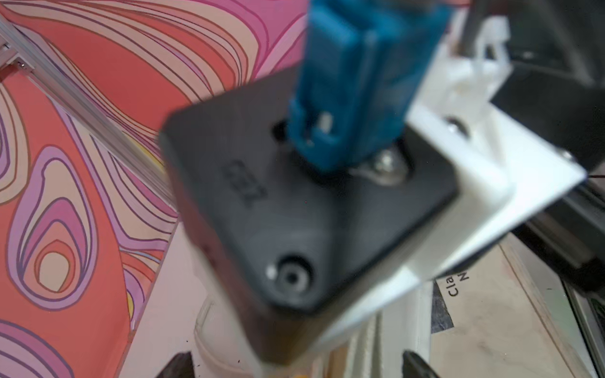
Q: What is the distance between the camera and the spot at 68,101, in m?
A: Approximately 0.627 meters.
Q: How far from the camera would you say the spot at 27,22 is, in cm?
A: Approximately 53.9 centimeters.
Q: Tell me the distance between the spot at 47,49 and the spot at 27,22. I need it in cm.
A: Approximately 4.6 centimeters.
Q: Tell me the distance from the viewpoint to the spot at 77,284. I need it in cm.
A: Approximately 60.2 centimeters.
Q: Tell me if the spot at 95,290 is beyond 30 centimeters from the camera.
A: Yes.
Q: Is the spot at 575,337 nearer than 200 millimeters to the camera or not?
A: No.
